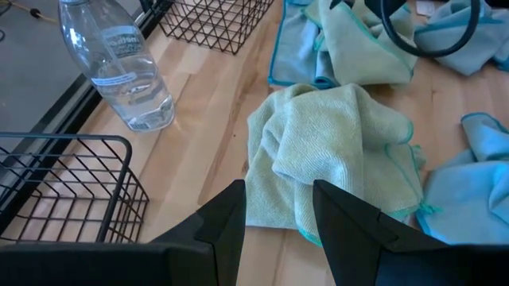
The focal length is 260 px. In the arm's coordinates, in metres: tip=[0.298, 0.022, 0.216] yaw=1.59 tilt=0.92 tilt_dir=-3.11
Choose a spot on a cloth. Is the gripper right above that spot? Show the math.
Cloth: at (328, 135)
Going straight down, the gripper lands at: (270, 267)
Gap right in the image ≈ 0.055 m
Gap up in the image ≈ 0.099 m
Image right, in the arm's axes = (cos(yaw), sin(yaw)) = (cos(1.59), sin(1.59)) = (-0.019, 1.000)
Image up, in the arm's axes = (-sin(yaw), cos(yaw)) = (-1.000, -0.019)
Move = gap right × image right + gap up × image up = 0.055 × (-0.019, 1.000) + 0.099 × (-1.000, -0.019) = (-0.100, 0.053) m
Target = tip + move = (0.298, 0.022) + (-0.100, 0.053) = (0.198, 0.075) m
Length of the move = √((-0.100)² + 0.053²) = 0.113 m
Lined up (within 0.02 m)? 0.113 ≥ 0.02, so no
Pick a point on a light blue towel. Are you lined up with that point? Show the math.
Light blue towel: at (467, 185)
Going straight down, the gripper lands at: (270, 267)
Gap right in the image ≈ 0.254 m
Gap up in the image ≈ 0.091 m
Image right, in the arm's axes = (cos(yaw), sin(yaw)) = (cos(1.59), sin(1.59)) = (-0.019, 1.000)
Image up, in the arm's axes = (-sin(yaw), cos(yaw)) = (-1.000, -0.019)
Move = gap right × image right + gap up × image up = 0.254 × (-0.019, 1.000) + 0.091 × (-1.000, -0.019) = (-0.096, 0.252) m
Target = tip + move = (0.298, 0.022) + (-0.096, 0.252) = (0.202, 0.274) m
Length of the move = √((-0.096)² + 0.252²) = 0.270 m
Lined up (within 0.02 m)? 0.270 ≥ 0.02, so no
